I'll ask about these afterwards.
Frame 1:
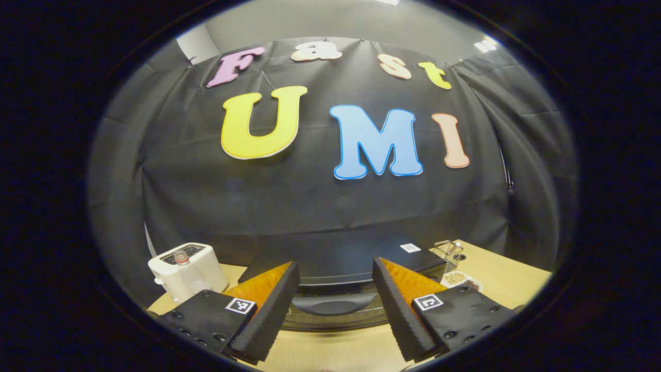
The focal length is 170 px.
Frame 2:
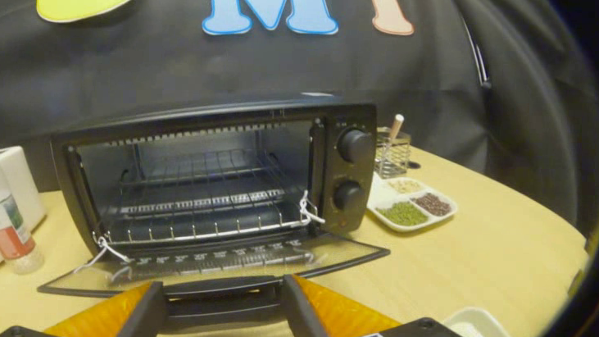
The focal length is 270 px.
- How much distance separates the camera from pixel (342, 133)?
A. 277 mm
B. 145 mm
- A
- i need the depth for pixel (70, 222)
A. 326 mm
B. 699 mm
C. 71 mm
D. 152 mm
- A
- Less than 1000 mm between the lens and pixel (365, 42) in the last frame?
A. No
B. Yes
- B
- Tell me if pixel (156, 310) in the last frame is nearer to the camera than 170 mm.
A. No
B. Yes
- B
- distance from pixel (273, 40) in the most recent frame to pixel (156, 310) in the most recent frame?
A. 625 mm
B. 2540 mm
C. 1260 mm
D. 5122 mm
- A
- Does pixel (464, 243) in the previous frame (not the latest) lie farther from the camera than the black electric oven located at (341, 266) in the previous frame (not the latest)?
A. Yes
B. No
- A
